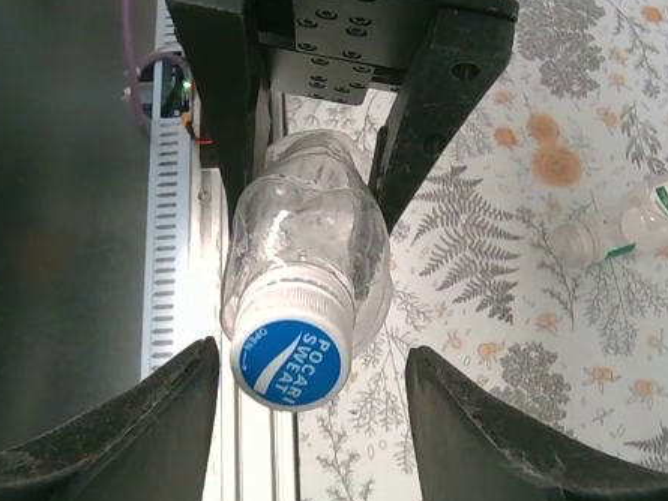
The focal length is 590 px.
Prompt: What gripper opening do I need for the plain bottle located at (306, 288)? (Unit: inches) Digits only.
Response: 1.9

